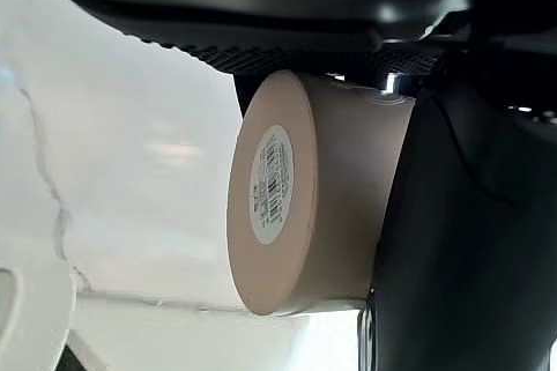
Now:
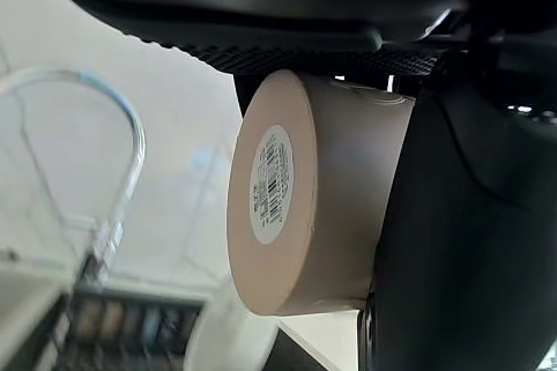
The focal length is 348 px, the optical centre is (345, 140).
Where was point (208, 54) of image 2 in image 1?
on the gripper
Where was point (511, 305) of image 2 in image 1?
on the gripper
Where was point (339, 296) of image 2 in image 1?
on the gripper
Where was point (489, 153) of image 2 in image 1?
on the gripper
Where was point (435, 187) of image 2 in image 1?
on the gripper
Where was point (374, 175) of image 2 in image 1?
moved
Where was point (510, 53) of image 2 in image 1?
on the gripper
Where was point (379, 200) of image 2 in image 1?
moved
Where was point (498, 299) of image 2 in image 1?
on the gripper
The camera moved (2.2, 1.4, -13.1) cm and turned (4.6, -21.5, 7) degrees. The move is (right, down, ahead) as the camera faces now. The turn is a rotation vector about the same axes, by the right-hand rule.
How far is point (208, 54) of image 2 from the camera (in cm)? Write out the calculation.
In image 1: it moves with the camera, so can't triangulate
Estimated depth: about 8.6 cm
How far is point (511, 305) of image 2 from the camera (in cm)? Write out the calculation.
In image 1: it moves with the camera, so can't triangulate
Estimated depth: about 6.2 cm
